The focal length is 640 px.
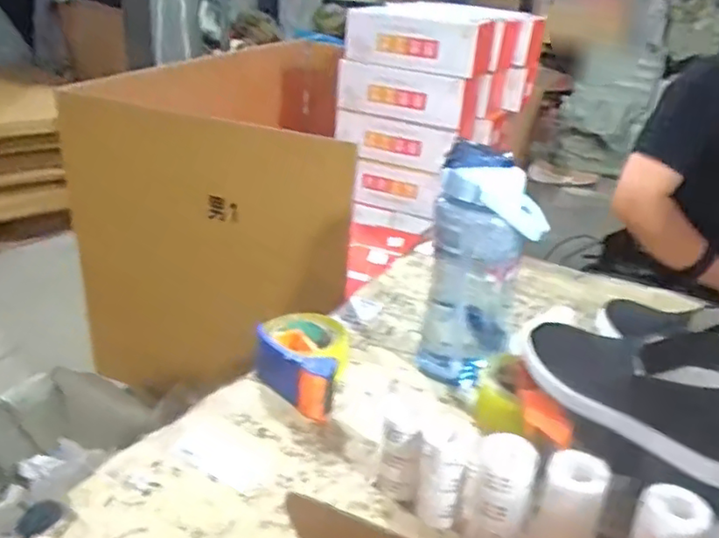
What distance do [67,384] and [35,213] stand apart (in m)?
1.666

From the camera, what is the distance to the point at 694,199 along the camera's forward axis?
123.4 centimetres

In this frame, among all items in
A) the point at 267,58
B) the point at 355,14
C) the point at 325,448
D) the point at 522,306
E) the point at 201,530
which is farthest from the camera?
the point at 267,58

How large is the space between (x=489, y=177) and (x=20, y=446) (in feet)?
3.261

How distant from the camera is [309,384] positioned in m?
0.726

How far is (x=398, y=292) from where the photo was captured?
1.034 meters

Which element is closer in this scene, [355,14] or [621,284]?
[621,284]

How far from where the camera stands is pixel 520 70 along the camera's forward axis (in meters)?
1.635

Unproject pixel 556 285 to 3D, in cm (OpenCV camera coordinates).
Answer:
(34.5, 2.8, 112.6)

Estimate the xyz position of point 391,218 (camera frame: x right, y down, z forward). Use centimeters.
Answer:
(8.1, -12.8, 163.7)

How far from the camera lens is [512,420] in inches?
27.47

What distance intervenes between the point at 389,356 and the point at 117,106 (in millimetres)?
649

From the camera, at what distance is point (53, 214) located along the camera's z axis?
266.0cm

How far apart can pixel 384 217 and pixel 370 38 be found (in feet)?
1.419

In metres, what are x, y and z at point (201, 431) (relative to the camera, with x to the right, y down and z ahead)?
(-0.176, 0.181, 0.718)

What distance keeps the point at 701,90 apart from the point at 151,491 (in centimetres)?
110.5

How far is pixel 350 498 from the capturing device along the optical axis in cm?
62.6

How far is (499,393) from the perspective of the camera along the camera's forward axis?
2.380 ft

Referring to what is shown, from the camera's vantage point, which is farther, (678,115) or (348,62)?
(348,62)

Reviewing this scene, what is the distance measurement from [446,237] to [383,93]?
2.753 feet

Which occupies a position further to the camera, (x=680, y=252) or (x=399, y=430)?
(x=680, y=252)

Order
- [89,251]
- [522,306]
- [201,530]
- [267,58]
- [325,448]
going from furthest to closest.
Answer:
[267,58]
[89,251]
[522,306]
[325,448]
[201,530]

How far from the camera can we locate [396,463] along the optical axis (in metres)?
0.610
